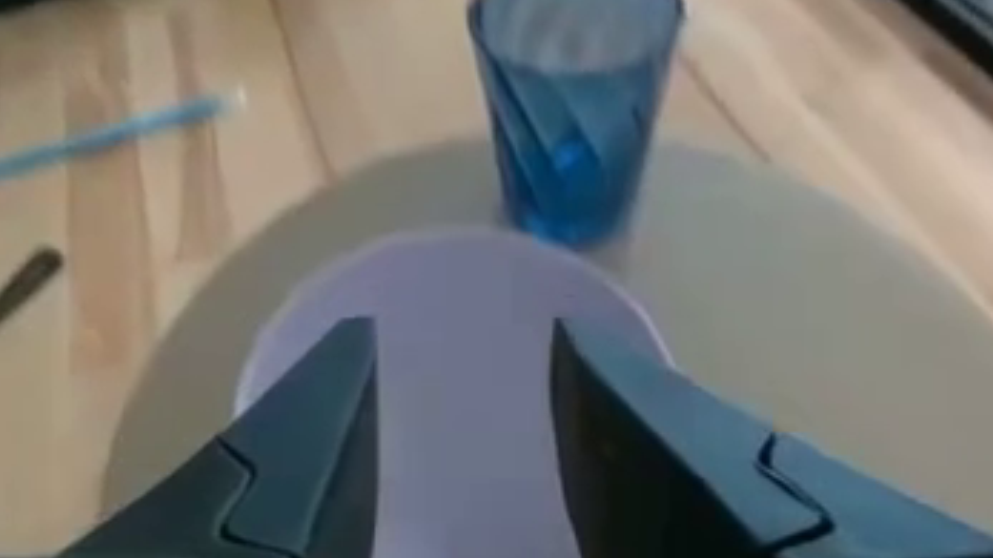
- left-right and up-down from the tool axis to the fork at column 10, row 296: 207 mm to the left, 152 mm down.
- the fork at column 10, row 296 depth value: 469 mm.
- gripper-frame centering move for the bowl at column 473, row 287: 20 mm to the right, 106 mm down.
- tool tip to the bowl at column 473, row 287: 266 mm.
